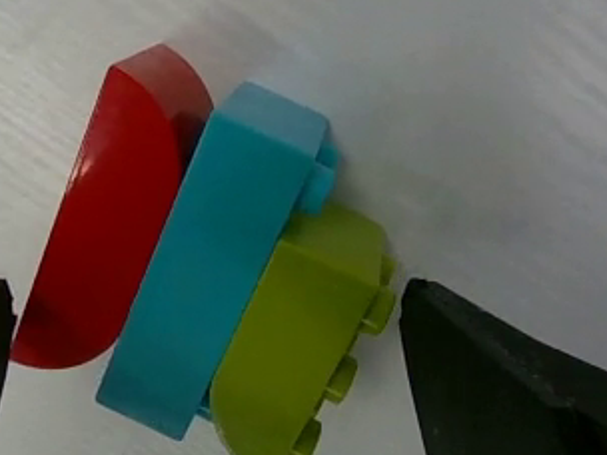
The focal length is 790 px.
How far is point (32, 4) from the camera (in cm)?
16.4
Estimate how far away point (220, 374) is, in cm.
14.4
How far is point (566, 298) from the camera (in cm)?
15.9
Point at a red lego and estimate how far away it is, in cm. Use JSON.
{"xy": [106, 210], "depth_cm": 13.9}
